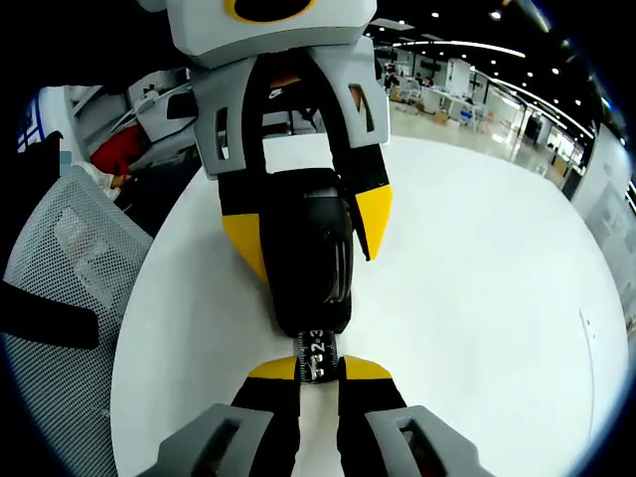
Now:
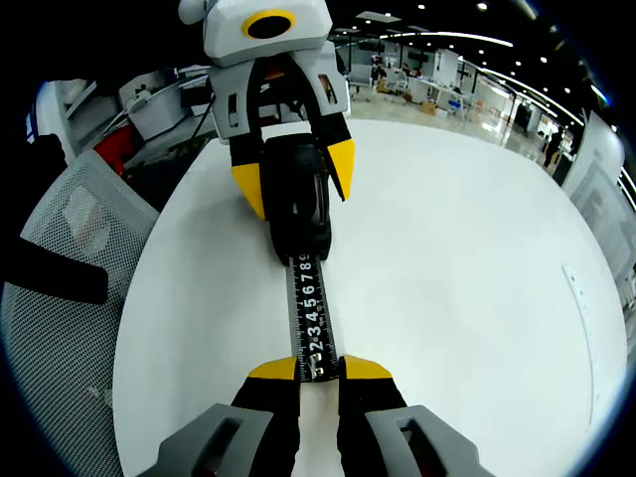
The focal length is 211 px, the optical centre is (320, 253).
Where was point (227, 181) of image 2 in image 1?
hidden
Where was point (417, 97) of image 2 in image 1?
[430, 107]
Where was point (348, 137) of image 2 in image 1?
[384, 182]
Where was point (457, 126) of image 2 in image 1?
[469, 139]
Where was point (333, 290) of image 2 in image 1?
hidden
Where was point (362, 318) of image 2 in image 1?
hidden
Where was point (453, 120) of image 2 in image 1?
[465, 132]
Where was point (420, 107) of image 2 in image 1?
[433, 118]
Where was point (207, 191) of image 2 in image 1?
[206, 216]
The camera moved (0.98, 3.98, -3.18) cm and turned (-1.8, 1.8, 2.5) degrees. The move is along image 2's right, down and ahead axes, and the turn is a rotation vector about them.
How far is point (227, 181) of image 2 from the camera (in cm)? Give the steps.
Match in image 1: hidden, so can't triangulate
Estimated depth ≈ 26.1 cm
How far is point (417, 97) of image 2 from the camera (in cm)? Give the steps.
Match in image 1: (430, 107)
Lens distortion: too large to triangulate
Estimated depth ≈ 298.3 cm
